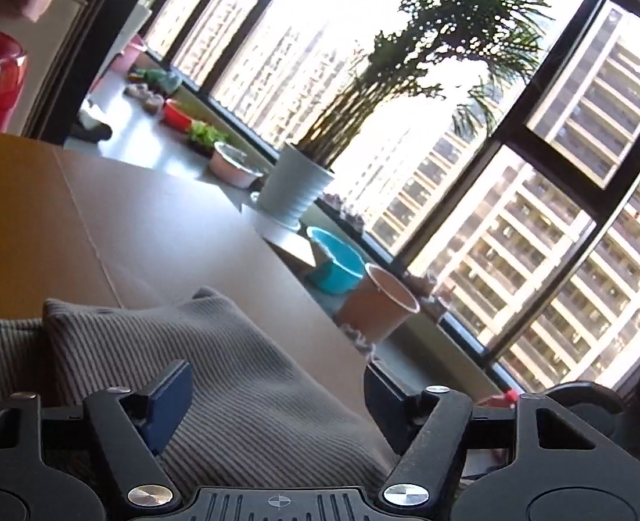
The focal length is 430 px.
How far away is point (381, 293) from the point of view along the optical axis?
5.769 ft

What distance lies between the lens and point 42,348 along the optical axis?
171 mm

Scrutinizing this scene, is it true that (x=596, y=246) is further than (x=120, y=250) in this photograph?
Yes

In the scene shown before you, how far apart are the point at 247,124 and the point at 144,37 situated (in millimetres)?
1727

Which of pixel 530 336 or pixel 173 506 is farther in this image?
pixel 530 336

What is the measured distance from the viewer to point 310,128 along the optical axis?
2.17 m

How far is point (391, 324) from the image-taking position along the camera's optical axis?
1.81 m

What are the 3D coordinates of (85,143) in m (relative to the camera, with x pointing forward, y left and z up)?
(1.651, 1.008, 0.514)

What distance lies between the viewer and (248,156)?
2.68 m

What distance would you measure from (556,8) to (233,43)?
2247mm

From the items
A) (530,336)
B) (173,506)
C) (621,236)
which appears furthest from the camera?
(530,336)

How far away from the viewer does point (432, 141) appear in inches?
86.37

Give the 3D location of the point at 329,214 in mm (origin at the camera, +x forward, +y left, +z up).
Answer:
(2377, -54, 249)

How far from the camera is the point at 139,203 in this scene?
0.41 meters

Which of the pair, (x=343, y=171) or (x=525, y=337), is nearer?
(x=525, y=337)

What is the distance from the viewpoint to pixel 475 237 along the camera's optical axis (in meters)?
2.14

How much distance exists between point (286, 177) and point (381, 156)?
1.916ft

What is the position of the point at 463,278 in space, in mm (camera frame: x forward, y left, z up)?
(2183, -746, -90)

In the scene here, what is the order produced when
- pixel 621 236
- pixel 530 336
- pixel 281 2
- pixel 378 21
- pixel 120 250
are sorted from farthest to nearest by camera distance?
pixel 281 2 → pixel 378 21 → pixel 530 336 → pixel 621 236 → pixel 120 250

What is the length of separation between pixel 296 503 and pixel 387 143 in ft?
7.82

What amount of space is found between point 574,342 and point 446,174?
3.551 feet

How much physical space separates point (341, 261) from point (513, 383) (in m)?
1.08

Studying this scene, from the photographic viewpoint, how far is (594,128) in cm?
175.4
